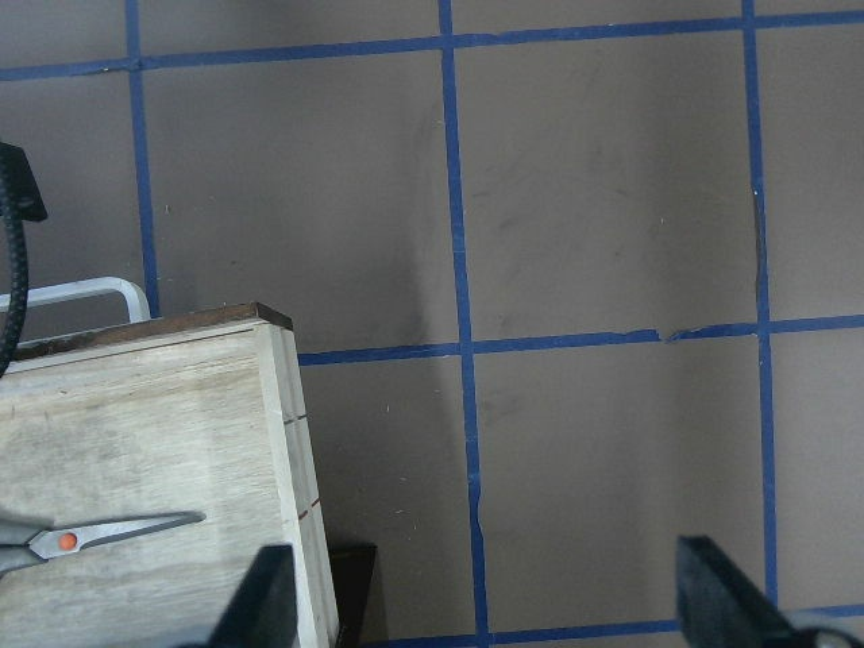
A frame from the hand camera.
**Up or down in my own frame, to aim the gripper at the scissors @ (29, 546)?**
Shift down.

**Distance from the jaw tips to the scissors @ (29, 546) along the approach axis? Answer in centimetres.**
The scissors @ (29, 546) is 20.5 centimetres ahead.

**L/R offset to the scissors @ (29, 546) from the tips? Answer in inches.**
About 10.2 inches left, I think.

